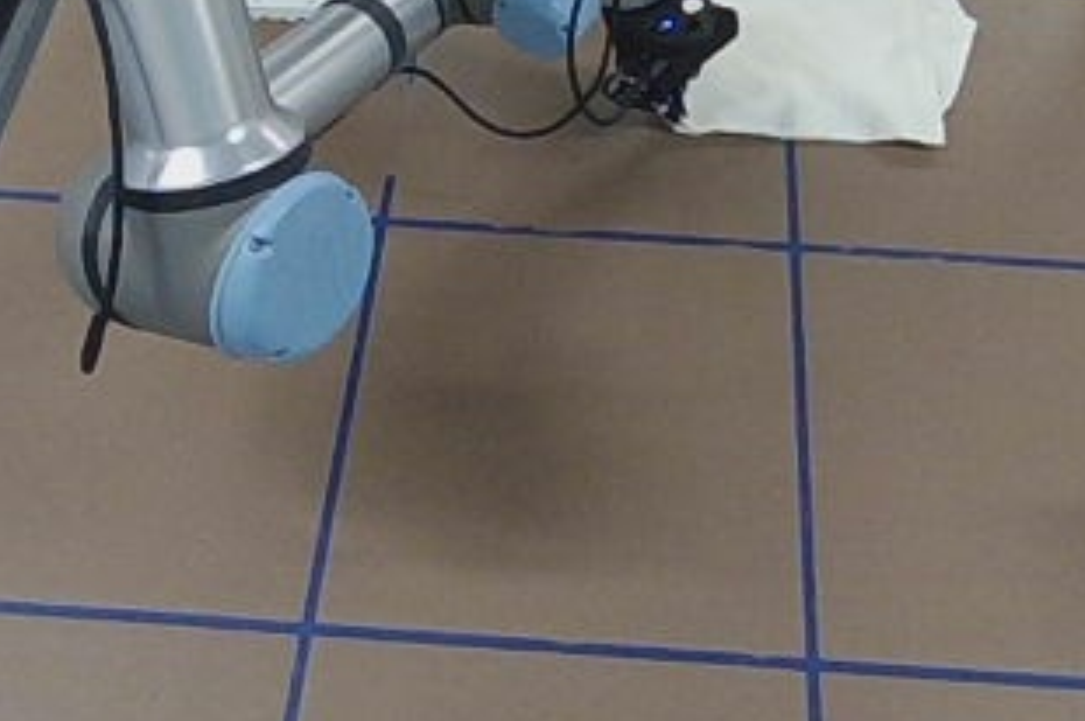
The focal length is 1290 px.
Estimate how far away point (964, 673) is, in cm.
100.5
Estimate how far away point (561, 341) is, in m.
1.181
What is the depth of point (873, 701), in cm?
99.3
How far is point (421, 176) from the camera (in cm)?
129.1
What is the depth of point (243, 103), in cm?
72.8
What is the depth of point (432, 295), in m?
1.211
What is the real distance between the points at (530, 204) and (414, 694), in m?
0.485
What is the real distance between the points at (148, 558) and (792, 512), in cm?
53.4
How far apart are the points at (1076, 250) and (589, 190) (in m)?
0.471
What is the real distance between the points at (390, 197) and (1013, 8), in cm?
72.4
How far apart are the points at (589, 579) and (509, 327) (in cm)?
25.2
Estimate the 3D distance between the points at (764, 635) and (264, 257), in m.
0.536
